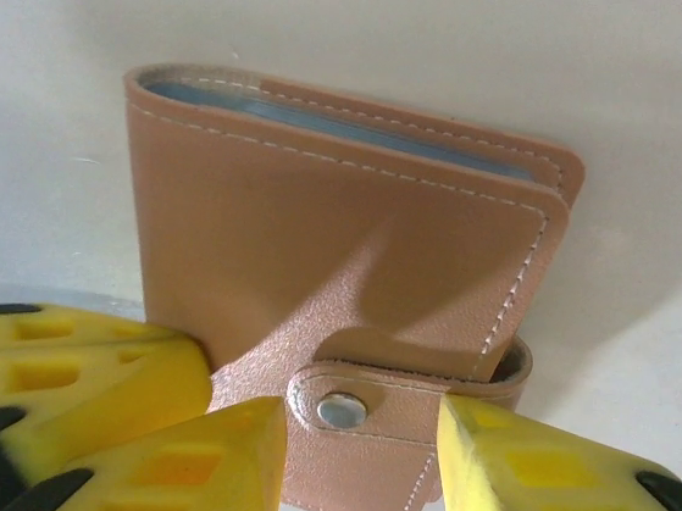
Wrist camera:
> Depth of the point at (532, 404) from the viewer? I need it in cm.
11.2 cm from the camera.
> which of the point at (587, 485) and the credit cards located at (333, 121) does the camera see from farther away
It would be the credit cards located at (333, 121).
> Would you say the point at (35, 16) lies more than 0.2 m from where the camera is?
Nope
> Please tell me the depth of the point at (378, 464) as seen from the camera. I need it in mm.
106 mm, roughly.
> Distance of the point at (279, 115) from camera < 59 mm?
Nope
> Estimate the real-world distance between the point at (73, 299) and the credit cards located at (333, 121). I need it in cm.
Straight line: 9.4 cm.
